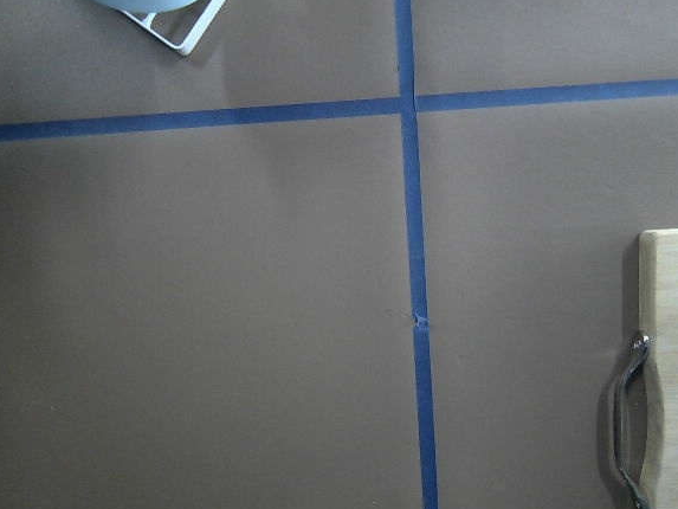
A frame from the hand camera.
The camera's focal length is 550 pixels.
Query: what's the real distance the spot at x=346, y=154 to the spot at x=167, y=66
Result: around 12.0 cm
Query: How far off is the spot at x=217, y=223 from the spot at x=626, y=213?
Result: around 25.2 cm
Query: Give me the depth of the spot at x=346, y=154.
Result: around 33.7 cm
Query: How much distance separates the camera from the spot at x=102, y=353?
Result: around 34.3 cm
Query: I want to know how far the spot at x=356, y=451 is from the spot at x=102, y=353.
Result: around 17.2 cm
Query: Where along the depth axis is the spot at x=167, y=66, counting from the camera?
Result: around 33.4 cm
